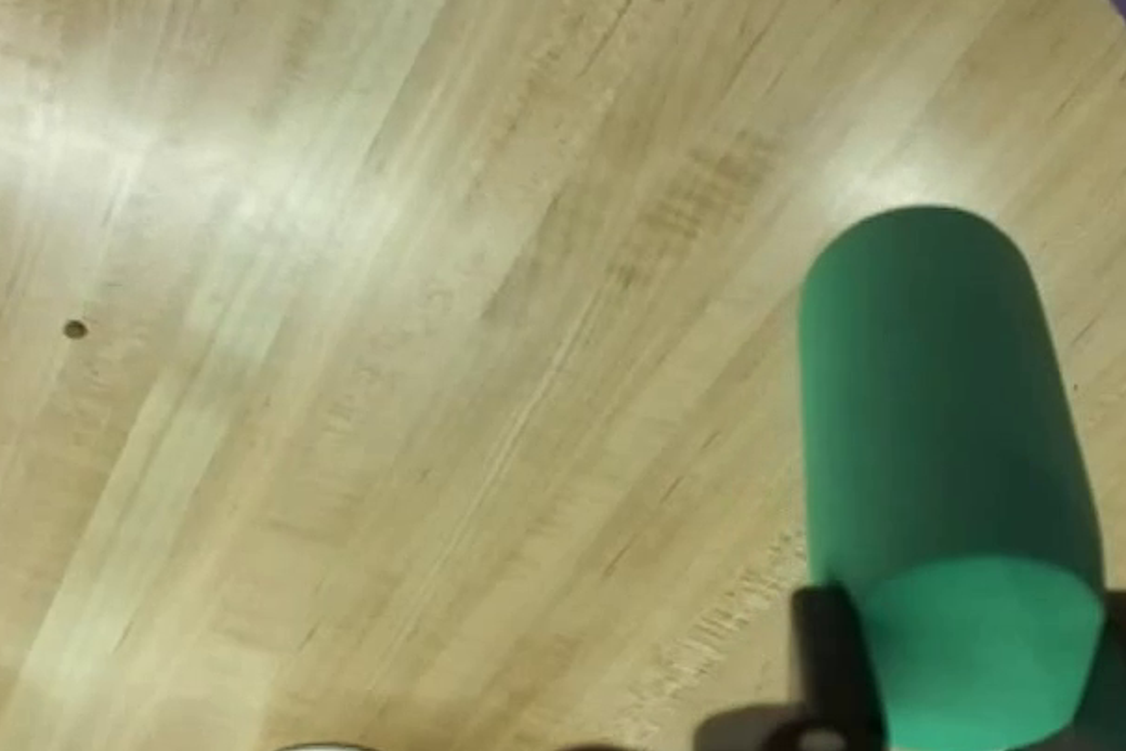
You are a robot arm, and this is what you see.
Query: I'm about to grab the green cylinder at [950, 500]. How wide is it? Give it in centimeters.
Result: Around 3.7 centimeters.
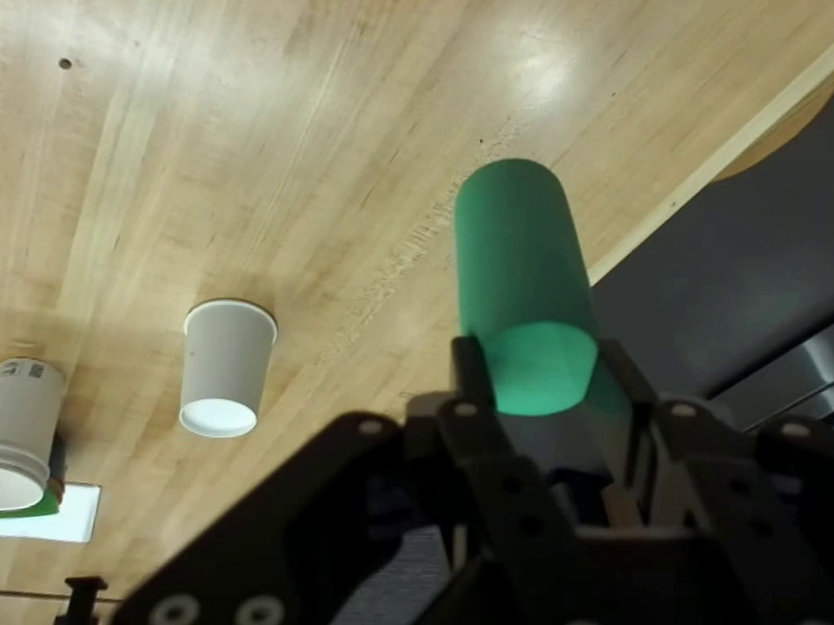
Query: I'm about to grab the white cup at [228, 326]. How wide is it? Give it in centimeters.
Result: Around 6.2 centimeters.
